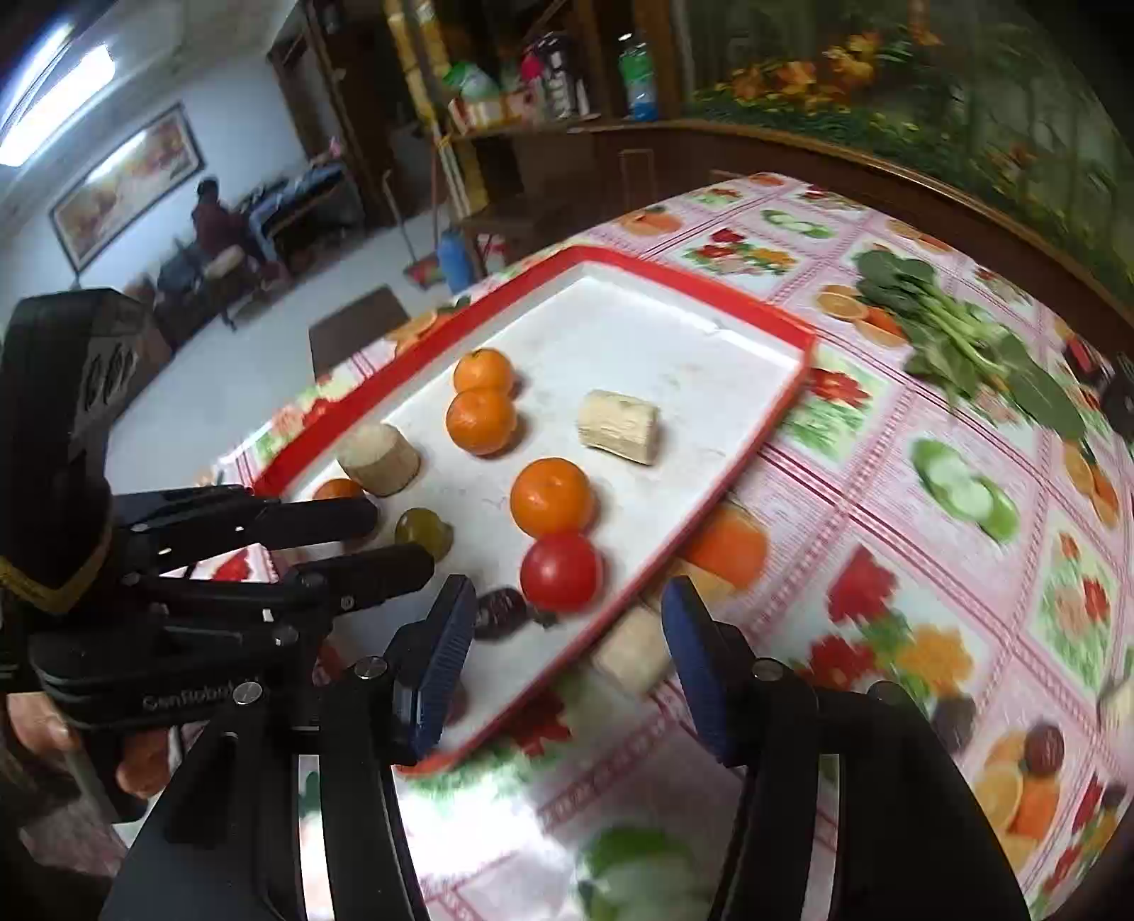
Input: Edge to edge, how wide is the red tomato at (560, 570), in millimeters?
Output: 31mm.
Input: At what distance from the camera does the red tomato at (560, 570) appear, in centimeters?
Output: 15.9cm.
